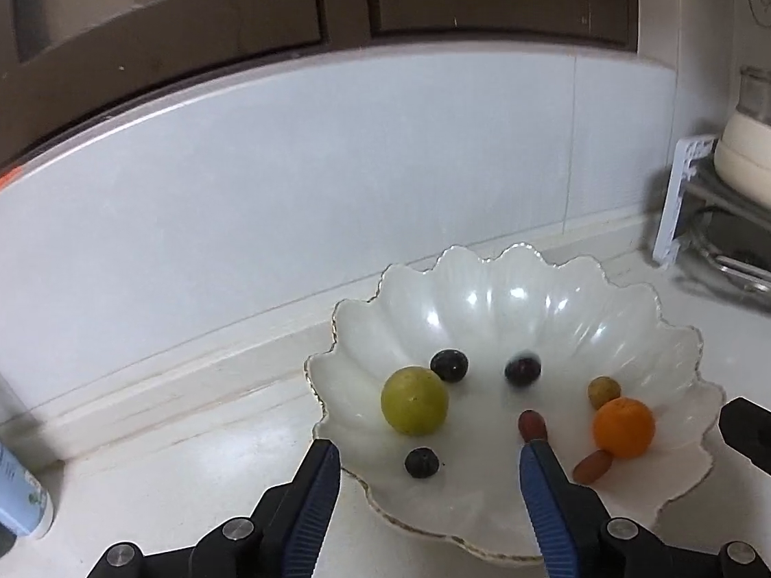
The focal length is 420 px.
Input: If this photo were rotated a quarter turn anticlockwise, which part would the rack at pixel (721,195) end up in, bottom or top?
A: bottom
B: top
Output: B
Input: Suppose a fan blew on the rack at pixel (721,195) from the side that faces the centre of the picture. Which way would it get pushed, left or right?
A: left
B: right
Output: B
